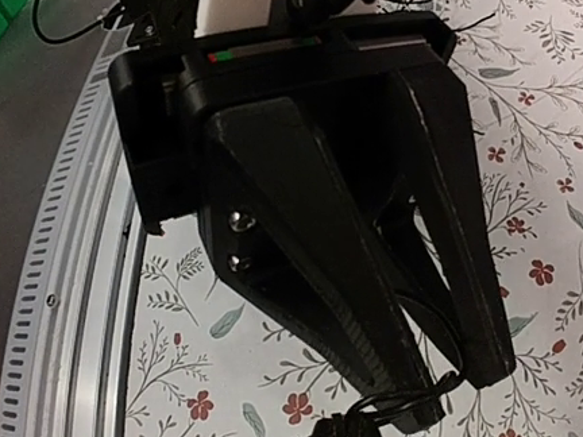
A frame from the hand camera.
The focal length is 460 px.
Which one is farther, camera-wise: the spot at pixel (526, 225) or the spot at pixel (96, 318)?

spot at pixel (96, 318)

Please tell me the depth of the spot at pixel (462, 356) as seen from the camera. [centimeters] Leave out the unit.

10.2

Quick one: depth of the spot at pixel (45, 374)? [centimeters] Leave out the unit.

31.0

I wonder if the spot at pixel (362, 279) is further away from the camera than the spot at pixel (70, 10).

No.

From the camera, how far is the spot at pixel (123, 372)? [centimeters] Leave out the unit.

29.5

